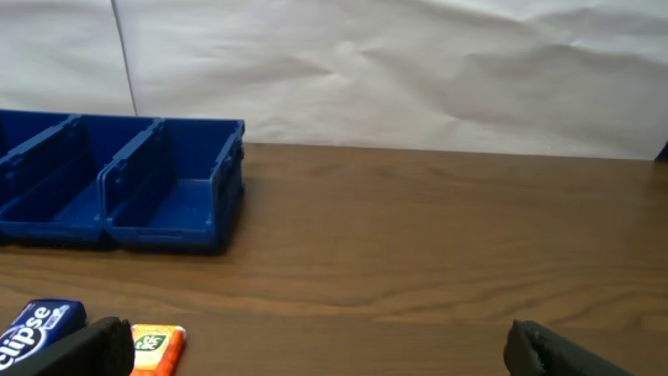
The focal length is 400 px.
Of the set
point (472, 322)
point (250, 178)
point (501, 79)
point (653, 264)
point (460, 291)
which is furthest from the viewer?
point (501, 79)

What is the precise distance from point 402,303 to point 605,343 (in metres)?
0.159

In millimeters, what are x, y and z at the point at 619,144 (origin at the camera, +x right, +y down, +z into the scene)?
(433, -65, 622)

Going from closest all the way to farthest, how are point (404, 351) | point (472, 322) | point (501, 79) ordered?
point (404, 351)
point (472, 322)
point (501, 79)

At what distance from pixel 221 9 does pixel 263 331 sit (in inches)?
15.74

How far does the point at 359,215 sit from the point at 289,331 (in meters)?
0.183

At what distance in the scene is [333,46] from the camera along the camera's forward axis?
52.8 cm

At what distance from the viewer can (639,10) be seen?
20.55 inches

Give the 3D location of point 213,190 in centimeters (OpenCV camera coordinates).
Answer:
(-10.7, 0.2, 35.8)

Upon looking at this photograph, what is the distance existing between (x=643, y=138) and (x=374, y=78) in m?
0.424

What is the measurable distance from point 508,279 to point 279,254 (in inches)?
8.55

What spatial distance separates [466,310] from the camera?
0.339 metres

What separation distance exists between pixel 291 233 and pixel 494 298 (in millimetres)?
203

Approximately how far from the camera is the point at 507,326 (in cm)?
32.5

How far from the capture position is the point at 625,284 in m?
0.381

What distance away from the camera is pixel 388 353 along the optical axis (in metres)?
0.296

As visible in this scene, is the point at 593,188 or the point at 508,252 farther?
the point at 593,188

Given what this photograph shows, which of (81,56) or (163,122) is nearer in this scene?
(163,122)

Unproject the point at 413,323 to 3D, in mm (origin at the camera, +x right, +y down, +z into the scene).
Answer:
(64, 109, 323)

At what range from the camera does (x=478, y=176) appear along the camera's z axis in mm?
564

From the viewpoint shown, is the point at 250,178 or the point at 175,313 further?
the point at 250,178

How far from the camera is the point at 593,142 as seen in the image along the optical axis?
2.038 feet

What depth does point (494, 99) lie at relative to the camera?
57.9cm
